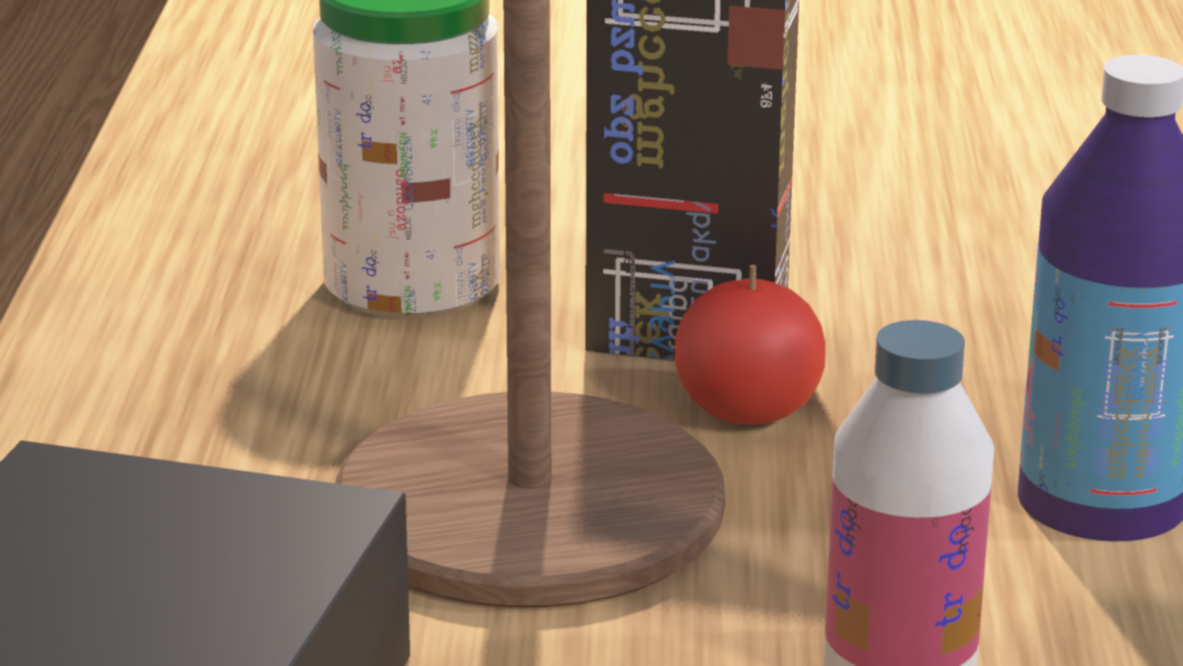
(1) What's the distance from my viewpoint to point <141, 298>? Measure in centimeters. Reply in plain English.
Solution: Close to 126.8 cm.
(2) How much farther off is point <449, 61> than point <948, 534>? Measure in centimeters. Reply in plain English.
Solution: It's 25.6 cm farther away.
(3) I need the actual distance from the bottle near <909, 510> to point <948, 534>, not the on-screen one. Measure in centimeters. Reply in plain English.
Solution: ~1.7 cm
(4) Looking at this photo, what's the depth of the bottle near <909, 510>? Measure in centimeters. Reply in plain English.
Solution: Around 93.3 cm.
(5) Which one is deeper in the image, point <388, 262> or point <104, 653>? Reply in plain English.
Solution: The more distant is point <388, 262>.
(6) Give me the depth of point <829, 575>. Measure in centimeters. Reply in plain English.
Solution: It's 97.2 cm away.
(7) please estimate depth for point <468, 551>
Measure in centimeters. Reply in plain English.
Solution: 103.9 cm.
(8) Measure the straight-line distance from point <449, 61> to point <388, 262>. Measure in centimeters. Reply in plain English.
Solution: About 9.8 cm, straight-line.
